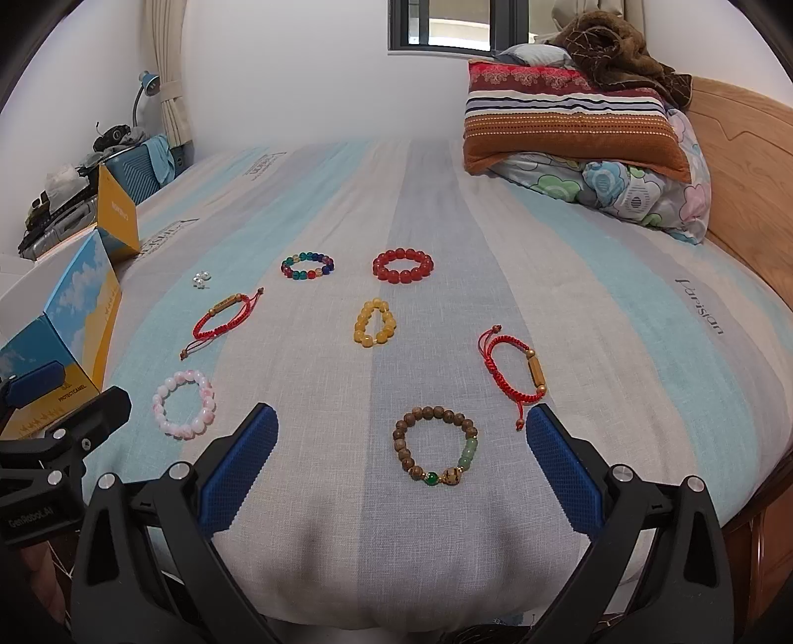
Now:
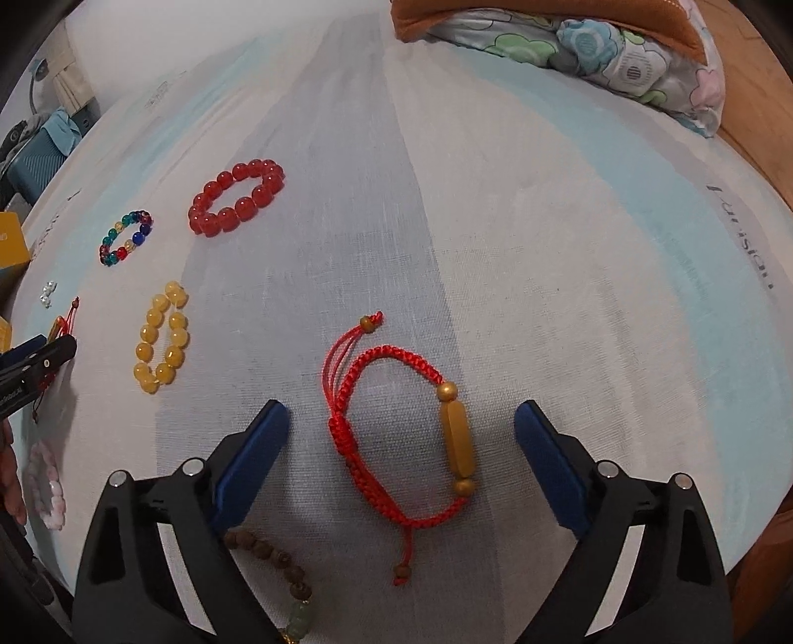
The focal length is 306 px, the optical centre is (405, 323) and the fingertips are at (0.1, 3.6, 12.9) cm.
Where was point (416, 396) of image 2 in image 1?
[518, 356]
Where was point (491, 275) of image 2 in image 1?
[543, 318]
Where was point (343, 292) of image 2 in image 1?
[480, 317]
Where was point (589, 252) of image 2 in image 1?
[589, 313]
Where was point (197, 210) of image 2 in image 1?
[380, 267]
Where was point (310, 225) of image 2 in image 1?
[456, 289]
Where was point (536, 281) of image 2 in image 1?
[563, 322]
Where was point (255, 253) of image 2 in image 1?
[428, 296]
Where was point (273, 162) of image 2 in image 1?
[424, 253]
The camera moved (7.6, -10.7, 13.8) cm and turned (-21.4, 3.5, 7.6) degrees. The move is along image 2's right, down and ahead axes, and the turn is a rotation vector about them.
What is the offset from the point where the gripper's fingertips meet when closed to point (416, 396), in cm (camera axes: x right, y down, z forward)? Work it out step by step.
Match in image 1: (518, 356)
Lens distortion: small
Corrected for the turn = (518, 356) rotated by (21.4, -3.5, -7.6) degrees = (497, 226)
Shift in y = 226 - 396 = -170 px
Pixels from centre = 226 - 323 = -97 px
Depth = (focal length * move down - pixels from centre * move ahead) / shift = (306 * (-10.7) - (-97) * 13.8) / (-170) = (-3274.2 - (-1338.6)) / (-170) = -1935.6 / (-170) = 11.4 cm
Right of the camera = (x - centre x) * depth / focal length = (416 - 405) * 11.4 / 306 = 0.4 cm
Down from the camera = (y - centre y) * depth / focal length = (396 - 323) * 11.4 / 306 = 2.7 cm
From the fingertips = (right, down, depth) - fingertips = (0.4, 2.7, 11.4) - (0.1, 3.6, 12.9) = (0.3, -0.9, -1.5) cm
If I closed now, would that point be between the fingertips? maybe
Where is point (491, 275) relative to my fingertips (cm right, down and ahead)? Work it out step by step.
Match in image 1: (543, 318)
Lens distortion: small
Corrected for the turn = (543, 318) rotated by (21.4, -3.5, -7.6) degrees = (522, 180)
Shift in y = 180 - 275 = -95 px
Pixels from centre = 180 - 323 = -143 px
Depth = (focal length * move down - pixels from centre * move ahead) / shift = (306 * (-10.7) - (-143) * 13.8) / (-95) = (-3274.2 - (-1973.4)) / (-95) = -1300.8 / (-95) = 13.7 cm
Right of the camera: about 4.0 cm
Down from the camera: about -2.2 cm
From the fingertips = (right, down, depth) - fingertips = (4.0, -2.2, 13.7) - (0.1, 3.6, 12.9) = (3.9, -5.8, 0.8) cm
If I closed now, would that point be between the fingertips? no
